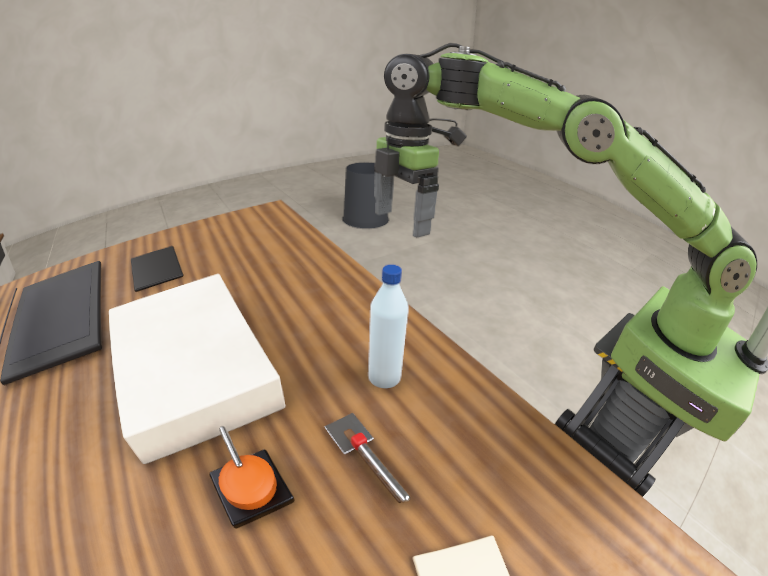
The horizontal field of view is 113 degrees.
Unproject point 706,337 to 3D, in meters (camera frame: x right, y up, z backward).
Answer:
(0.530, -0.081, -0.481)

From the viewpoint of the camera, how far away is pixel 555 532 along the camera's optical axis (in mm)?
497

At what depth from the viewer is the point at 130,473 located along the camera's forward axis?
0.531 metres

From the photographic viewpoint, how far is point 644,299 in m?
2.438

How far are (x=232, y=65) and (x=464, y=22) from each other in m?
3.458

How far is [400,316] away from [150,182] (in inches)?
157.39

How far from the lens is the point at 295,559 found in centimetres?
46.0

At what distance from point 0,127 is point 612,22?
6.637 m

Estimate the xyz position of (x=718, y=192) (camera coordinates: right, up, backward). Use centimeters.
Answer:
(359.2, 102.6, -298.8)

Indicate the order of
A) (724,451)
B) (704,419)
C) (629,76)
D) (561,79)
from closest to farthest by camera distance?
(704,419)
(724,451)
(629,76)
(561,79)

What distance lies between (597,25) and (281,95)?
12.733 feet

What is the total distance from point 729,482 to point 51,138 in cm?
565.9

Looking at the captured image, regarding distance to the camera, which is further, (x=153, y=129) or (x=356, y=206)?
(x=153, y=129)

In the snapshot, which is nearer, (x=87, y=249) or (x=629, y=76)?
(x=87, y=249)

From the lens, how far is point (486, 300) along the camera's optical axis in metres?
2.341

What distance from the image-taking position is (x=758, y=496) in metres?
1.057

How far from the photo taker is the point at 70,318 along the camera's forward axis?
2.663 feet

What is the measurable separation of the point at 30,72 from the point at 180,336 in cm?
387.2

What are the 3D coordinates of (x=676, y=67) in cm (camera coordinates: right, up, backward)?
(316.8, 238.8, -287.5)

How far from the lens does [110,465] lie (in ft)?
1.751

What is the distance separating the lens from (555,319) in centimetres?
220.7

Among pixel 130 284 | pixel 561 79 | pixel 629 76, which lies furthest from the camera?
pixel 561 79

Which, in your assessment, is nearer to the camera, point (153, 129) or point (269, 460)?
point (269, 460)
